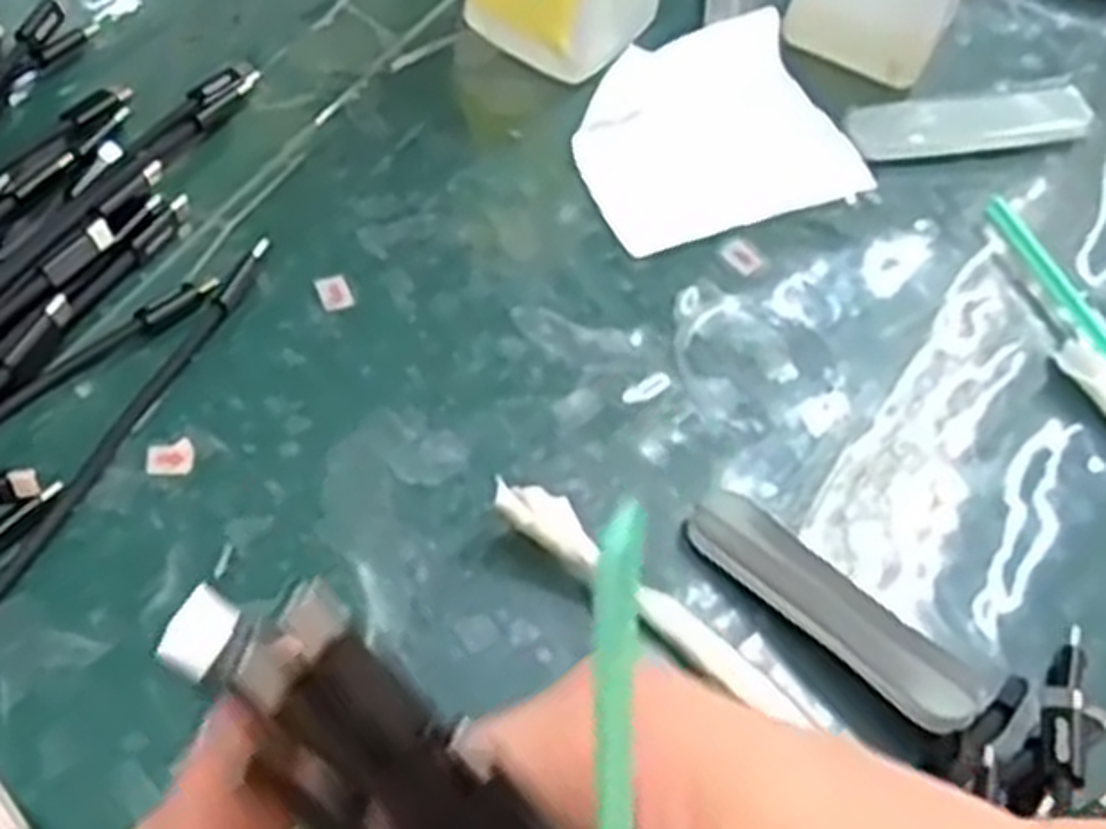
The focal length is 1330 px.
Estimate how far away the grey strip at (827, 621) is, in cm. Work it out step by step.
Edges: (693, 507), (974, 720)
True size ≈ 9.1 cm
Apparent size = √((974 - 693)² + (720 - 507)²) = 353 px
Depth = focal length × true size / apparent size = 1330 × 9.1 / 353 = 34.3 cm
